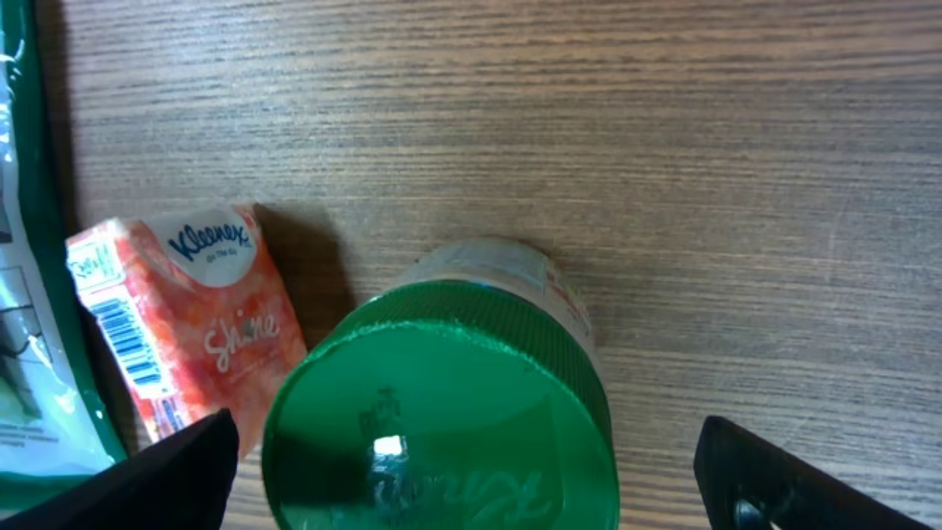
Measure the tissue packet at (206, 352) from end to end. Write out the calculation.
Physical span ≈ 7.0 cm
Edges: (151, 219), (248, 450)
Span in the image = √((248 − 151)² + (450 − 219)²) = 251 px
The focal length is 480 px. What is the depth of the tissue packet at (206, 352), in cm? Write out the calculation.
Distance = focal length × physical span / span in the image = 480 × 7.0 / 251 = 13.4 cm
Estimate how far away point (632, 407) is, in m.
0.161
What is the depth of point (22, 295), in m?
0.174
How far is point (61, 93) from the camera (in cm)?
17.5
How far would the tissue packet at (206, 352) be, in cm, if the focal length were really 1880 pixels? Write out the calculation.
Distance = focal length × physical span / span in the image = 1880 × 7.0 / 251 = 52.4 cm
